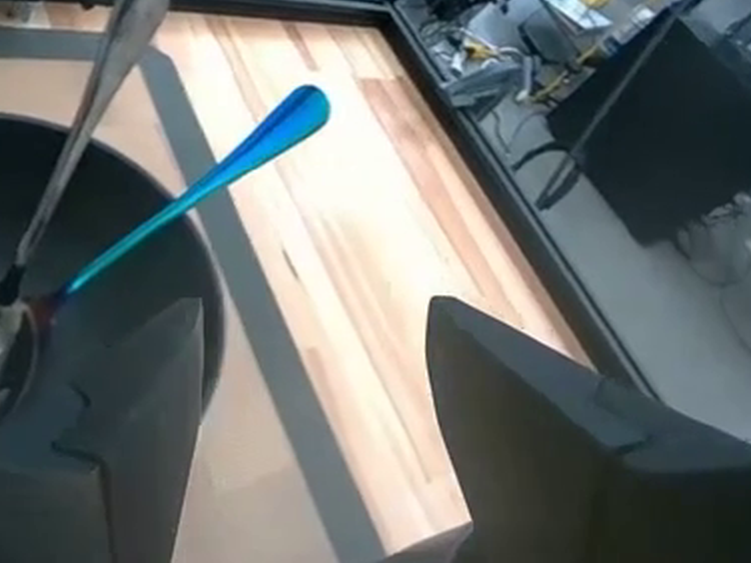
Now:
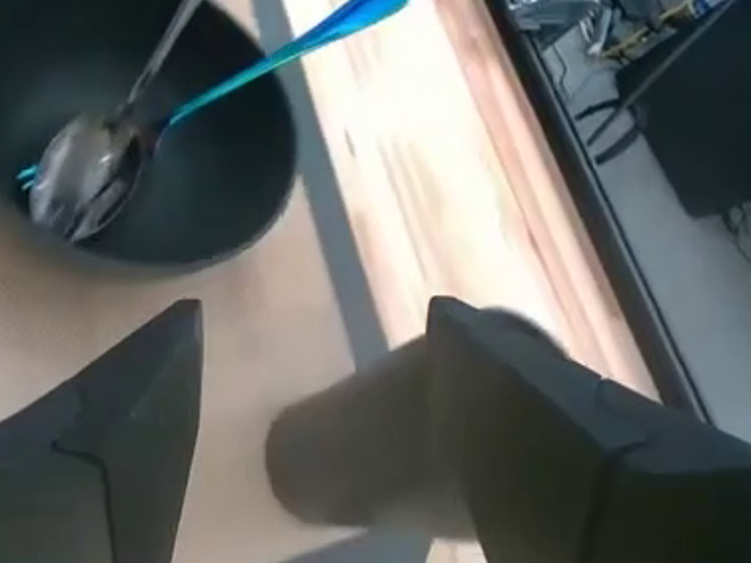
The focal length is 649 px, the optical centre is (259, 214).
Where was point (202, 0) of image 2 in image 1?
[89, 142]
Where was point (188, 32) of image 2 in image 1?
[79, 178]
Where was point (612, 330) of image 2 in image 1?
hidden
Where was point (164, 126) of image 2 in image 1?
[61, 298]
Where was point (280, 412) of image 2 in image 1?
out of view
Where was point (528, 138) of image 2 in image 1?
[482, 221]
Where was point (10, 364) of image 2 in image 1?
out of view
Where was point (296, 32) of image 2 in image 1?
[213, 152]
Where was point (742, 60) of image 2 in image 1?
[660, 91]
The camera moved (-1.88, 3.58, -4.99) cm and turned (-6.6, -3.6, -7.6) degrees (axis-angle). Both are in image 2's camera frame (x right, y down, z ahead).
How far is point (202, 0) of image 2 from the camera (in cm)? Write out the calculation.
Match in image 1: (89, 142)
Lens distortion: small
Without the rotation = (89, 142) rotated by (6.6, 3.6, 7.6) degrees = (145, 47)
Shift in x = 145 - 202 = -57 px
Pixels from centre = 145 - 259 = -114 px
Depth = (focal length * move right - pixels from centre * move ahead) / shift = (649 * (-1.88) - (-114) * (-4.99)) / (-57) = (-1220.12 - 568.86) / (-57) = -1788.98 / (-57) = 31.4 cm
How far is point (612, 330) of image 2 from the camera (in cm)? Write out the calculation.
Match in image 1: hidden, so can't triangulate
Depth: about 46.2 cm
